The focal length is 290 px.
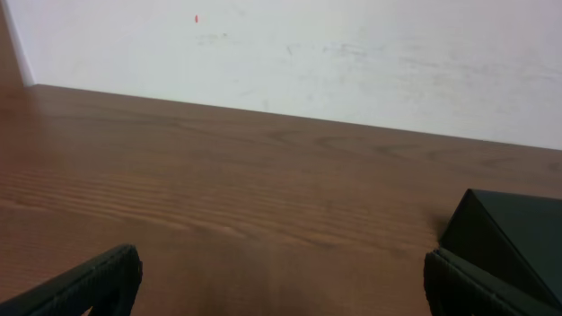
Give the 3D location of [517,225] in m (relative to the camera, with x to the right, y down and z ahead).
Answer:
(0.211, 0.060, 0.254)

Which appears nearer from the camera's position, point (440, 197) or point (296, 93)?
point (440, 197)

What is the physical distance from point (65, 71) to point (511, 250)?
0.79 metres

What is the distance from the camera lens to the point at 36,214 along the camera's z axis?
322 millimetres

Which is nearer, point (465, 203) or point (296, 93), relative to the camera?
point (465, 203)

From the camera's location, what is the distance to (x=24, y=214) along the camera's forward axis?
320mm

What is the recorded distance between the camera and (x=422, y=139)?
0.58 meters

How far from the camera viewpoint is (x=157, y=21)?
21.57 inches

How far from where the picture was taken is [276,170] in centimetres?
44.1

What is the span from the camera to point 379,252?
1.057ft

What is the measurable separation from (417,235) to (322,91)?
331 millimetres

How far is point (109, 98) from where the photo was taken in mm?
608

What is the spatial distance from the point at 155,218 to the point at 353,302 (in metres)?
0.23

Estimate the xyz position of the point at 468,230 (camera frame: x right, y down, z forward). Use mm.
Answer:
(190, 73, 290)

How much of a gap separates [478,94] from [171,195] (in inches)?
22.80

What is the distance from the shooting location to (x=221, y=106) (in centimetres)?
61.8

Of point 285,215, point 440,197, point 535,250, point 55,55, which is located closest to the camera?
point 535,250

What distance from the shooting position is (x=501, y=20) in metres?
0.49

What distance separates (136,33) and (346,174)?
475mm

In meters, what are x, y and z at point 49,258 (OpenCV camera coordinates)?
(-0.220, 0.096, 0.277)

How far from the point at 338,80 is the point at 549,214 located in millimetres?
384

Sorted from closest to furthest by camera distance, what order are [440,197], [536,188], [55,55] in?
[440,197] < [536,188] < [55,55]

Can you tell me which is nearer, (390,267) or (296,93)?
(390,267)
